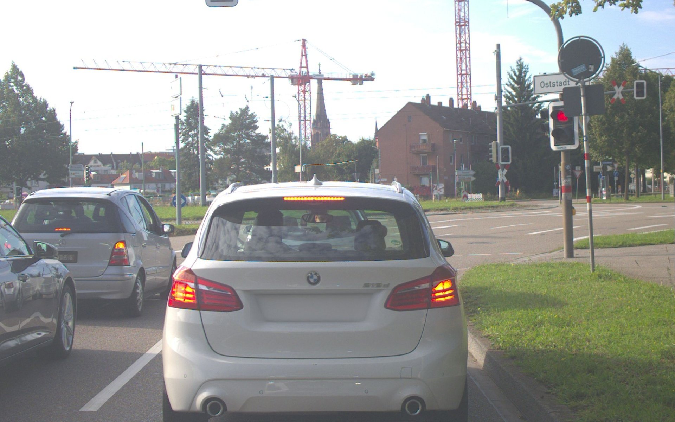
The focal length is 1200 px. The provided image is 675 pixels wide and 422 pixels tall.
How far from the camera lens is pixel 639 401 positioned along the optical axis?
24.4ft

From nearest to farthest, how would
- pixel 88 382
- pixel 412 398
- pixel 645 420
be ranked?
pixel 412 398, pixel 645 420, pixel 88 382

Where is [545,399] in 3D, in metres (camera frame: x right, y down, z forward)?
(1.39, 1.27, 7.99)

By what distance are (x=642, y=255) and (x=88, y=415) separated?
1761 centimetres

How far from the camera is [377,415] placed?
6408 mm

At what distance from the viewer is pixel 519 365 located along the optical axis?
950cm

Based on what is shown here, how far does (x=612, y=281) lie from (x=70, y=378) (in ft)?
29.9

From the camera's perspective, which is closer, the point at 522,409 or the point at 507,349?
the point at 522,409

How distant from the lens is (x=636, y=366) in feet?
29.1

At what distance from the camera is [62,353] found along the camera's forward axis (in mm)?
10639

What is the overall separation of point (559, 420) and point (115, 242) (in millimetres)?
7883

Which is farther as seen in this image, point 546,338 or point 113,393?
point 546,338

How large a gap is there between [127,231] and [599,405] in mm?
7691

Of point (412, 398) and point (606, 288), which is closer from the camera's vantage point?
point (412, 398)

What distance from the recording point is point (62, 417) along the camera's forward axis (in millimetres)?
8124

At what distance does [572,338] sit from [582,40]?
8.21m

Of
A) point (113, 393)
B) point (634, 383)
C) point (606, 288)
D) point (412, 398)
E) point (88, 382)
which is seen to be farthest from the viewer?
point (606, 288)

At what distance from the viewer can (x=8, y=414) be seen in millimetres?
8244

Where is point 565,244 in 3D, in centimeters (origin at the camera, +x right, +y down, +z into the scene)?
(572, 92, 3000)

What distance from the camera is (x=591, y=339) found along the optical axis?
34.6ft

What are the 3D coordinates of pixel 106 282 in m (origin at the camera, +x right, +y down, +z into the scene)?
(-2.65, 0.87, 13.92)

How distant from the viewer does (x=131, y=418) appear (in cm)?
813

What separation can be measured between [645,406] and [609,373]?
3.69 feet
